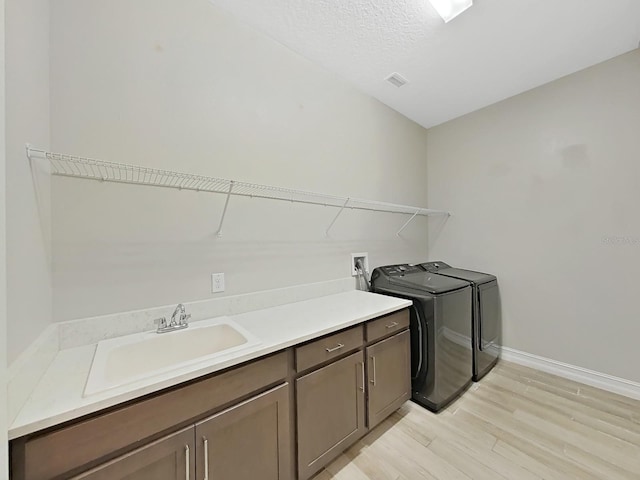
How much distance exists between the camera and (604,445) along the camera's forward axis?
159 cm

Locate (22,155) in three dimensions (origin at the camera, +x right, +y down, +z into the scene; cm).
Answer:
(-102, -29, 87)

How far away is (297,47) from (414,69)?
104 cm

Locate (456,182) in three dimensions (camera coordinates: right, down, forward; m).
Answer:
(1.67, -0.70, 3.10)

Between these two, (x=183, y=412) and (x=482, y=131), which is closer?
(x=183, y=412)

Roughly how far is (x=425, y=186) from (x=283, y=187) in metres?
2.24

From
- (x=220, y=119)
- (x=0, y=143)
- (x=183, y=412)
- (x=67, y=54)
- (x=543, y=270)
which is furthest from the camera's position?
(x=543, y=270)

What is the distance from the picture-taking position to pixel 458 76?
2330 mm

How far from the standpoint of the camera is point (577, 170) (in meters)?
2.28

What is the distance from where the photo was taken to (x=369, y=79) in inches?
92.7

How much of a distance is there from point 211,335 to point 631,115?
139 inches

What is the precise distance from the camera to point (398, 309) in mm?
1783

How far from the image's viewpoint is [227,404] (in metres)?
1.00

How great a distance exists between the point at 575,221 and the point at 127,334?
3.50 m

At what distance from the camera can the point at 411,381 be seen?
77.0 inches

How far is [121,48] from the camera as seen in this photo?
1299 mm

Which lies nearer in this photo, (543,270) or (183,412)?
(183,412)

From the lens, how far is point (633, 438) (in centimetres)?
163

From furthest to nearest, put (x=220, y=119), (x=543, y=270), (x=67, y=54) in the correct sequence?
(x=543, y=270) > (x=220, y=119) > (x=67, y=54)

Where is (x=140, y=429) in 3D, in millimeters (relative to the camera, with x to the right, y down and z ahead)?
(-580, 612, 816)

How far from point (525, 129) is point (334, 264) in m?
2.41

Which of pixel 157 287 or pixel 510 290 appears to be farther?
pixel 510 290

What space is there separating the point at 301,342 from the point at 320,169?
1431mm
